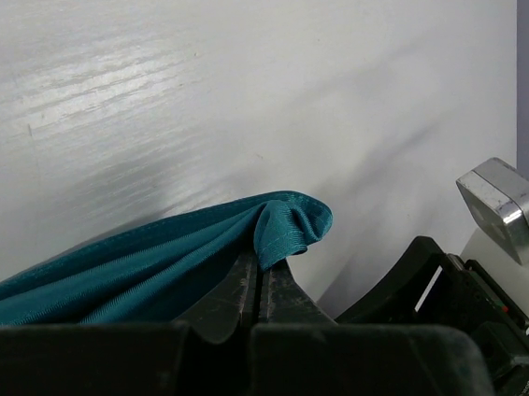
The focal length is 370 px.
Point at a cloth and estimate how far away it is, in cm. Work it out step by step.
Pixel: (146, 274)
Opposite edges: (5, 324), (330, 213)
Apparent size = sqrt((330 - 5)**2 + (324 - 213)**2) = 343 px
Actual size ~ 13.2 cm
Distance = focal length * actual size / apparent size = 370 * 13.2 / 343 = 14.2 cm
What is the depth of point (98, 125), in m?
0.15
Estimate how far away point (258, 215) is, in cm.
15.3
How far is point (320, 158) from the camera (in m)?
0.24
